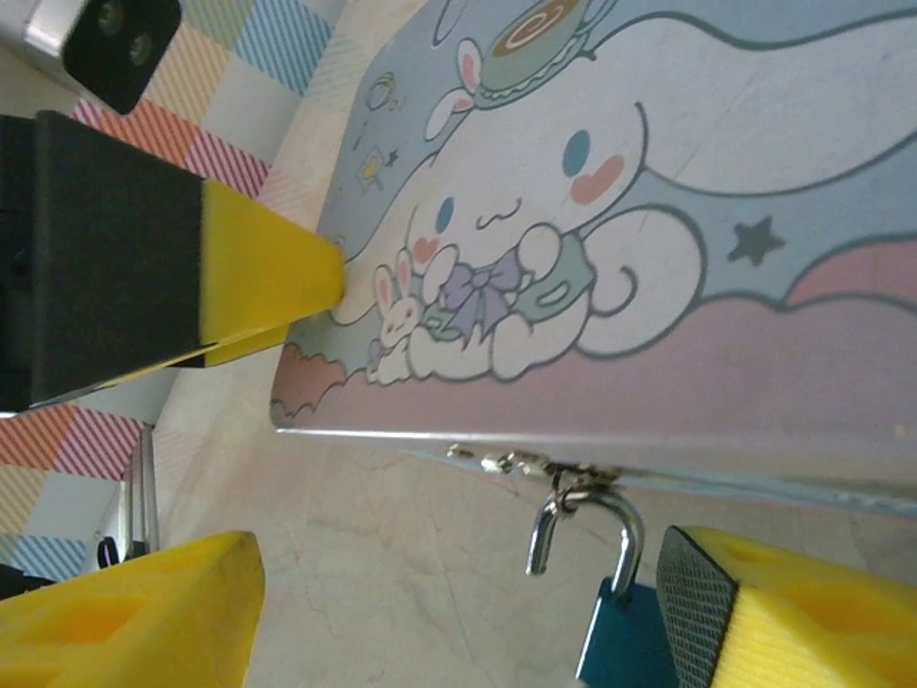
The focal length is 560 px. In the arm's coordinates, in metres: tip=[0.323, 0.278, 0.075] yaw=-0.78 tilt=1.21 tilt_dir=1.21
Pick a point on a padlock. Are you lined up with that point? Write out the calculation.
Padlock: at (626, 648)
Spot straight below the gripper: (588, 582)
Error right in the image ≈ 0.004 m
Error up in the image ≈ -0.011 m
Image right, in the arm's axes = (cos(yaw), sin(yaw)) = (cos(-0.78), sin(-0.78)) = (0.711, -0.703)
Image up, in the arm's axes = (-sin(yaw), cos(yaw)) = (0.703, 0.711)
Move = error right × image right + error up × image up = 0.004 × (0.711, -0.703) + (-0.011) × (0.703, 0.711) = (-0.005, -0.011) m
New position = tip + move = (0.323, 0.278) + (-0.005, -0.011) = (0.318, 0.267) m
Length of the move = √((-0.005)² + (-0.011)²) = 0.012 m
Lined up (within 0.02 m)? 0.012 < 0.02, so yes
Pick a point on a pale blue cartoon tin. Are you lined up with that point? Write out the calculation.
Pale blue cartoon tin: at (674, 215)
Spot straight below the gripper: (588, 582)
Error right in the image ≈ 0.052 m
Error up in the image ≈ 0.031 m
Image right, in the arm's axes = (cos(yaw), sin(yaw)) = (cos(-0.78), sin(-0.78)) = (0.711, -0.703)
Image up, in the arm's axes = (-sin(yaw), cos(yaw)) = (0.703, 0.711)
Move = error right × image right + error up × image up = 0.052 × (0.711, -0.703) + 0.031 × (0.703, 0.711) = (0.059, -0.015) m
New position = tip + move = (0.323, 0.278) + (0.059, -0.015) = (0.382, 0.263) m
Length of the move = √(0.059² + (-0.015)²) = 0.061 m
Lined up (within 0.02 m)? 0.061 ≥ 0.02, so no
